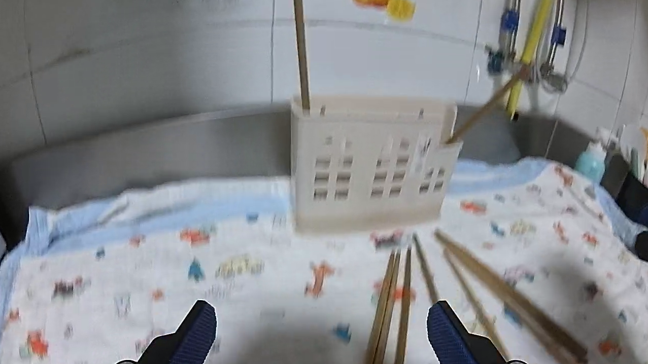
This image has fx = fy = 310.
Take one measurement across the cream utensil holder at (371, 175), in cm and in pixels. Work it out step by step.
Physical size ≈ 15.4 cm
Opposite edges: (376, 97), (376, 230)
Size in the image = 230 − 97 = 133 px
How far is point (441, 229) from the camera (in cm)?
37.2
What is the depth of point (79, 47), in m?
0.248
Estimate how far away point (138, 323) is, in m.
0.239
